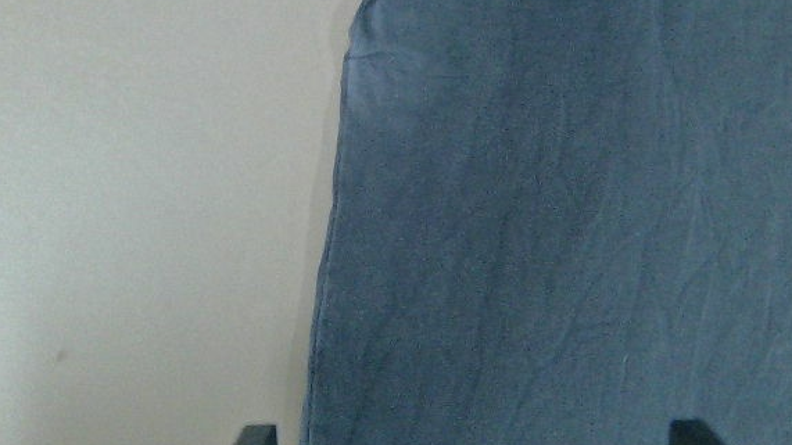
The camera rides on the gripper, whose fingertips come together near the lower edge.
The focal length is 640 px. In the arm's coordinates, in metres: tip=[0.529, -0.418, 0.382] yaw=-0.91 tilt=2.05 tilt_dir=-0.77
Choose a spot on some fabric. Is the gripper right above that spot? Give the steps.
Fabric: pixel (597, 230)
Going straight down, the gripper lands at: (473, 428)
Error right in the picture: about 0.153 m
Error up in the picture: about -0.010 m (as if seen from straight overhead; perspective puts the point's pixel above the landing spot)
Picture right, in the arm's axes = (cos(yaw), sin(yaw)) = (cos(-0.91), sin(-0.91)) = (0.614, -0.790)
Picture up, in the arm's axes = (-sin(yaw), cos(yaw)) = (0.790, 0.614)
Move = error right * picture right + error up * picture up = 0.153 * (0.614, -0.790) + (-0.010) * (0.790, 0.614) = (0.086, -0.127) m
Target = tip + move = (0.529, -0.418) + (0.086, -0.127) = (0.615, -0.545) m
Distance to move = sqrt(0.086^2 + (-0.127)^2) = 0.153 m
Lined up (within 0.02 m)? 0.153 >= 0.02, so no
